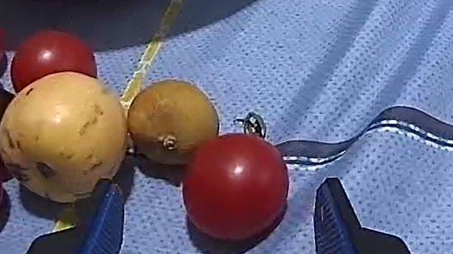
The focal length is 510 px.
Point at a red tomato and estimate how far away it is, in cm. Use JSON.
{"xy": [234, 186], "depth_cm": 13.3}
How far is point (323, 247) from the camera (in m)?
0.113
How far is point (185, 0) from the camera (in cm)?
22.0
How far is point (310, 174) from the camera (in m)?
0.152
